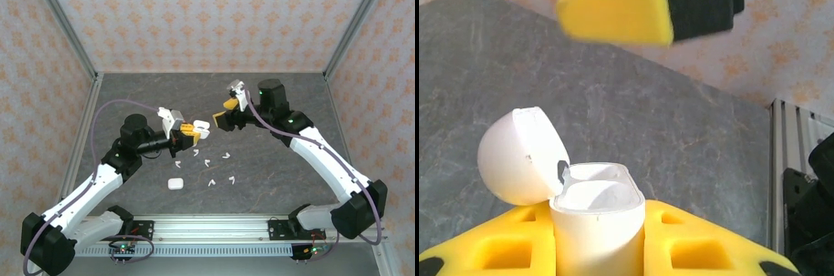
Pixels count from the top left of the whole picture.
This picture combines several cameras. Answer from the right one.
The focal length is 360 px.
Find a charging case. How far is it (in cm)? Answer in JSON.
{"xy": [596, 232], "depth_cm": 6.9}
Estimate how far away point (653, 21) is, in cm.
12.0
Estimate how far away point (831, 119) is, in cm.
69.6
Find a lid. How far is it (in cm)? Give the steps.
Position in the image: (522, 155)
Endpoints: (498, 119), (545, 200)
Apparent span = sqrt((545 - 498)^2 + (200 - 119)^2) = 94 px
Physical span ≈ 2.0 cm
Distance from the camera = focal length * physical span / apparent span = 360 * 2.0 / 94 = 7.7 cm
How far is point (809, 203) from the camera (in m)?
0.443
